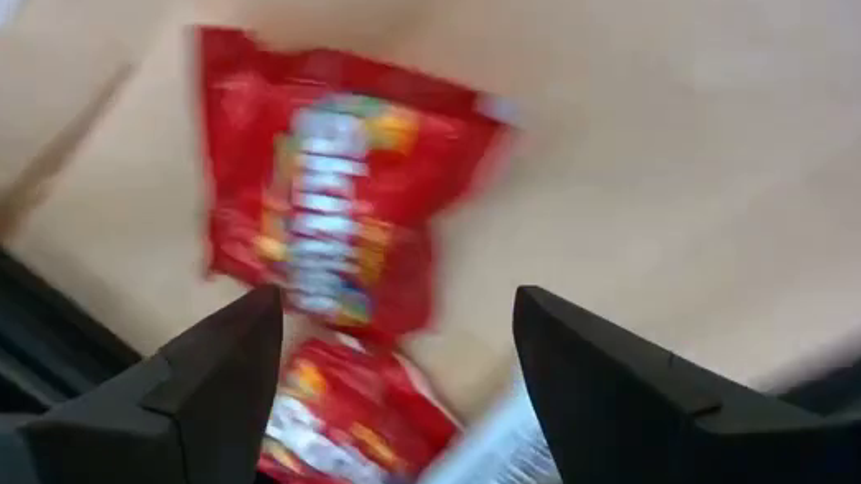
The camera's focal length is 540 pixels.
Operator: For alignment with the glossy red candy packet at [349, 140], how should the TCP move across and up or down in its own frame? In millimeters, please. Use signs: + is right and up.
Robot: [-12, 30]
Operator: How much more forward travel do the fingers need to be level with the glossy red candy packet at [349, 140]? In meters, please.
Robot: 0.028
